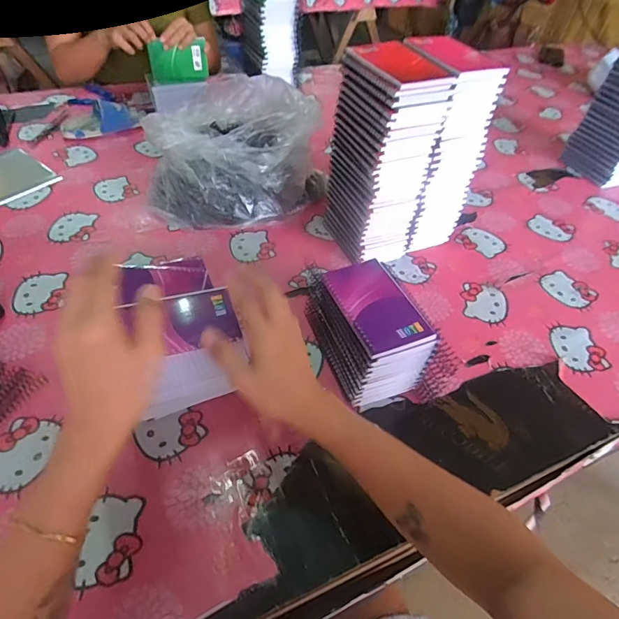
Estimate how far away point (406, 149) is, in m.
0.572
